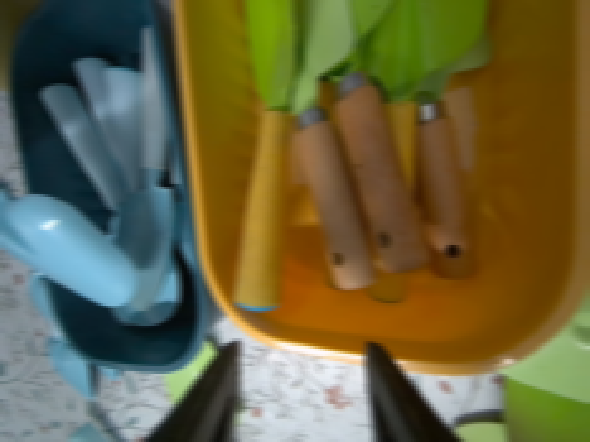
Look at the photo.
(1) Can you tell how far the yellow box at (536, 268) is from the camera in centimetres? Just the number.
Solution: 9.6
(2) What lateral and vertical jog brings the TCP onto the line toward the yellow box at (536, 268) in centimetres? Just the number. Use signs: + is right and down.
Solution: [8.9, -2.8]
